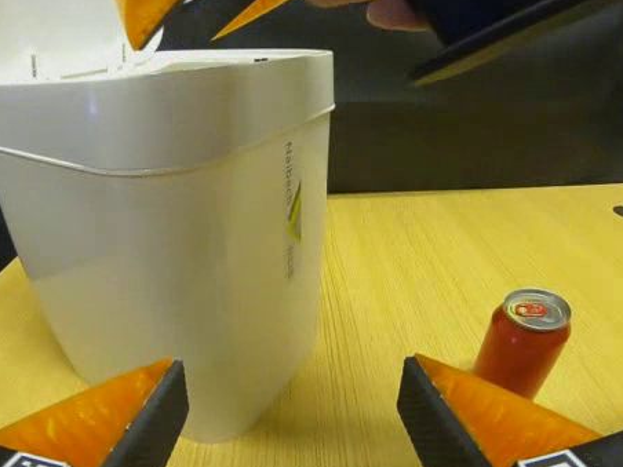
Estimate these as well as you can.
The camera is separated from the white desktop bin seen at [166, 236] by 7.1 in.
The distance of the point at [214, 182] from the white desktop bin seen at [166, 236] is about 1.3 in.
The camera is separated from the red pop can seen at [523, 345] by 10.1 in.
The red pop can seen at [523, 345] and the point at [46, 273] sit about 12.0 in from each other.
